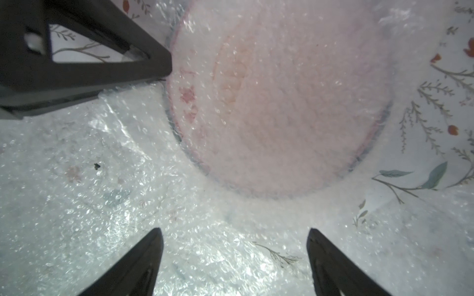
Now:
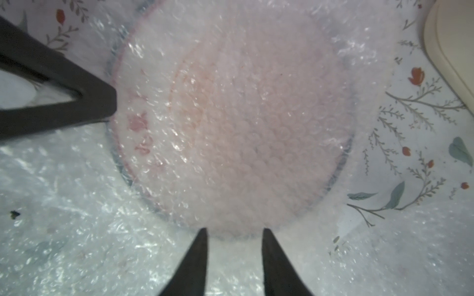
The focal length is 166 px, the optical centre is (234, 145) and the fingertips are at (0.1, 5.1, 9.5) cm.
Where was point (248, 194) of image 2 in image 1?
[279, 155]
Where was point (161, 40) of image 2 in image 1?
[209, 16]
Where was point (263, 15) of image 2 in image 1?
out of view
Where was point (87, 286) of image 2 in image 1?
[146, 226]
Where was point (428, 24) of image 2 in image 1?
out of view
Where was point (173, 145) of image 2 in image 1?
[215, 109]
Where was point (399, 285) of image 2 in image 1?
[430, 263]
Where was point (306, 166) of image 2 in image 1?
[335, 134]
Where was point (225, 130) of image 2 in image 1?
[261, 98]
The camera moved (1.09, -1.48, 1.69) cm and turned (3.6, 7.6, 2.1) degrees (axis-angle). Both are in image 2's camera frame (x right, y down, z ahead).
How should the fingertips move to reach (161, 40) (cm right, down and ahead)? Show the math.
Match in image 1: (209, 16)
Lens distortion: small
Without the rotation = (209, 16) rotated by (-3.6, -7.6, -2.1) degrees = (183, 30)
Disparity in x = 183 - 161 = 22 px
Pixels from centre = 183 - 234 = -51 px
Depth = (focal length × move right - pixels from centre × move ahead) / disparity = (166 × 1.09 - (-51) × 1.69) / 22 = (180.94 - (-86.19)) / 22 = 267.13 / 22 = 12.1 cm
Right of the camera ≈ -5.4 cm
Down from the camera ≈ -7.1 cm
Offset = (right, down, depth) - fingertips = (-5.4, -7.1, 12.1) - (0.1, 5.1, 9.5) = (-5.5, -12.2, 2.6) cm
Between the fingers? no
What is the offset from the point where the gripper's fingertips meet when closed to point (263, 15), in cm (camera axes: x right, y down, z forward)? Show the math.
Match in image 1: out of view, so can't triangulate
Depth ≈ 13.6 cm
Right of the camera ≈ 2.4 cm
Down from the camera ≈ -9.9 cm
Offset = (right, down, depth) - fingertips = (2.4, -9.9, 13.6) - (0.1, 5.1, 9.5) = (2.3, -15.0, 4.1) cm
Between the fingers? no
